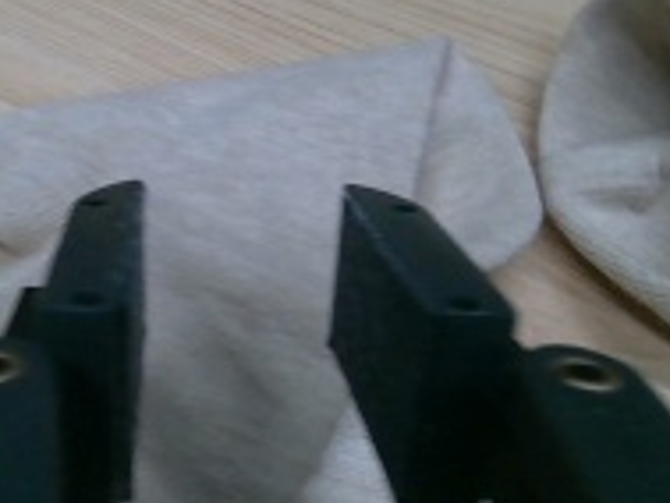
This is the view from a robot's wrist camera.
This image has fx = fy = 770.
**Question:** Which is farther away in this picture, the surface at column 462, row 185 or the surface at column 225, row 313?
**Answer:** the surface at column 462, row 185

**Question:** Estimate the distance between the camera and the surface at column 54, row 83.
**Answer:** approx. 0.164 metres

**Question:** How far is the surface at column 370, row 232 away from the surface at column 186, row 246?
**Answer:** approx. 0.047 metres

